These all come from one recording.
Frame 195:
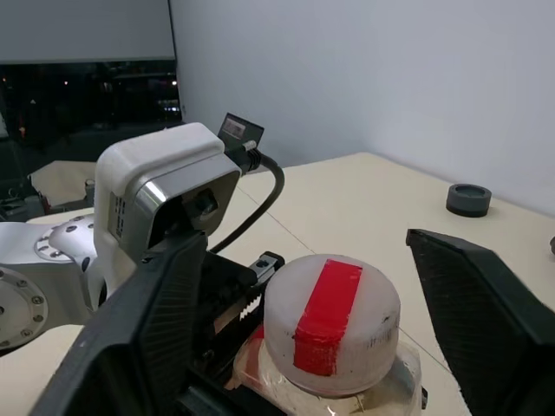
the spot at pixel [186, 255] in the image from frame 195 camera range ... 82mm.
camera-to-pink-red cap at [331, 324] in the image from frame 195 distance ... 83mm.
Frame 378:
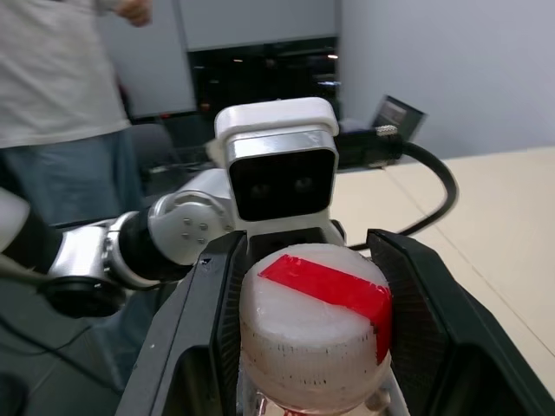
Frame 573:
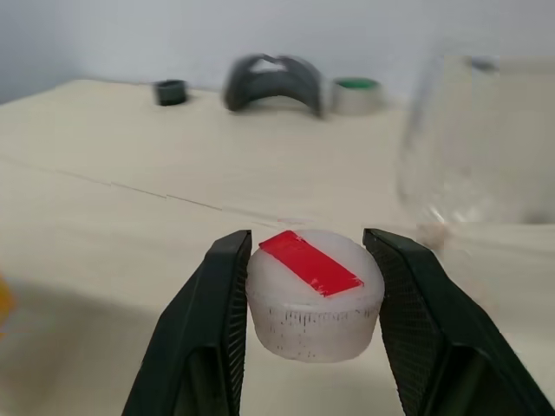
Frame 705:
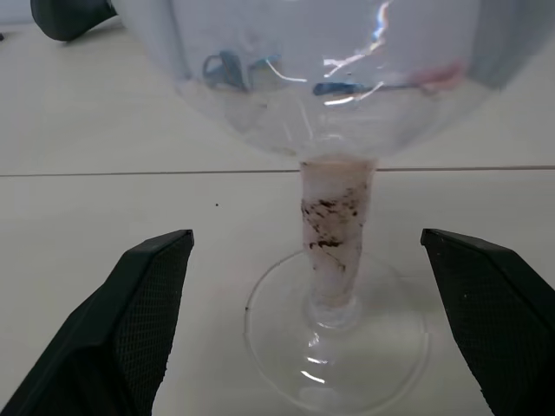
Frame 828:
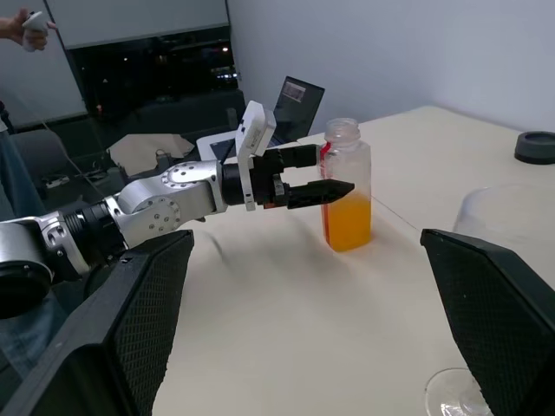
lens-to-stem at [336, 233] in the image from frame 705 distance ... 101mm.
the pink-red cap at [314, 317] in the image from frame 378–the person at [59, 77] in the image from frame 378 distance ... 1018mm.
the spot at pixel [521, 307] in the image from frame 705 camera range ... 62mm.
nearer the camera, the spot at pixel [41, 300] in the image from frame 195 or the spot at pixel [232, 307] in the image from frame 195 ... The spot at pixel [232, 307] in the image from frame 195.
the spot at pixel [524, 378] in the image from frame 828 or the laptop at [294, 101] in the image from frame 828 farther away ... The laptop at [294, 101] in the image from frame 828.
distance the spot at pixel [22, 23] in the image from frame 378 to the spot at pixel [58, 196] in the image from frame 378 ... 425mm.
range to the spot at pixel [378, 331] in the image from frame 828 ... 311mm.
